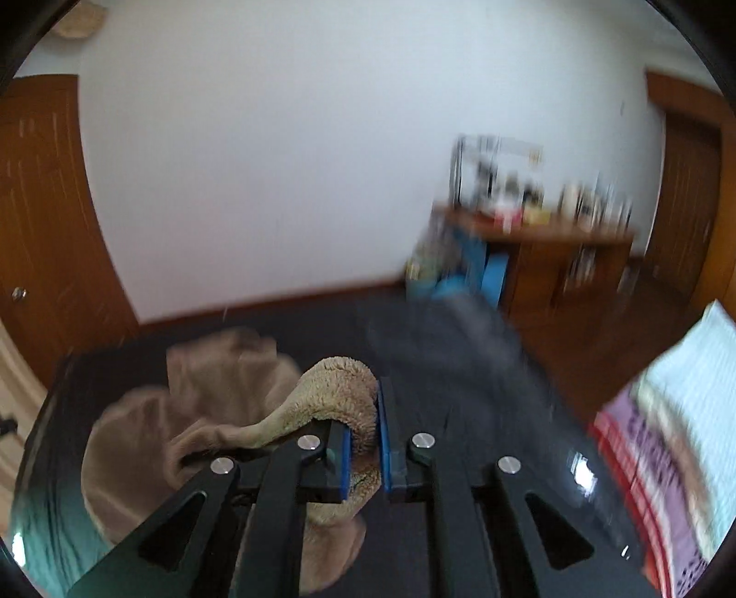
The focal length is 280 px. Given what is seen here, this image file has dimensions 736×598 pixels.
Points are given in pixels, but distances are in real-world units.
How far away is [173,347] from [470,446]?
590mm

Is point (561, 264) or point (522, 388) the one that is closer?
point (522, 388)

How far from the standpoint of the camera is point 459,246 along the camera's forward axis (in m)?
1.440

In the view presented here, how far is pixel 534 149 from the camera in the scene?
1.356m

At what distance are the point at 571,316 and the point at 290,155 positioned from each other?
1.956 m

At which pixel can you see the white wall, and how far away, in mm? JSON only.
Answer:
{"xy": [276, 161], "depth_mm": 1163}

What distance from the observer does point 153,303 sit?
1.363 metres

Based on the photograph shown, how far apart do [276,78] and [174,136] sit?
1.801 ft

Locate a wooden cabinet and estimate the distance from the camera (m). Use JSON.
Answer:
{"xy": [552, 258], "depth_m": 1.243}

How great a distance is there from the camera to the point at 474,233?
48.43 inches

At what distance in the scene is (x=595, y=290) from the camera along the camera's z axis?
1502 millimetres

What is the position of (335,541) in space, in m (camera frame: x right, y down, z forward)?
(-0.030, 0.240, 0.226)

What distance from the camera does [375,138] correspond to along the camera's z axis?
1204mm

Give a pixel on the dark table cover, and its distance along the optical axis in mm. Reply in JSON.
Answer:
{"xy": [460, 368], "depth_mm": 436}

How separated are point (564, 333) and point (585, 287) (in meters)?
0.382

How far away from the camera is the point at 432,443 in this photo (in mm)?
77

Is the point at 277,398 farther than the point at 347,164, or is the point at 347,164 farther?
the point at 347,164

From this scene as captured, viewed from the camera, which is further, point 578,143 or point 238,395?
point 578,143

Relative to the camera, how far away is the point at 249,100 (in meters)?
0.941

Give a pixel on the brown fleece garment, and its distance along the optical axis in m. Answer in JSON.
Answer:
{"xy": [340, 382], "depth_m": 0.101}

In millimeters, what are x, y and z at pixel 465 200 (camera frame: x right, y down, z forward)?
(590, -652, 1488)
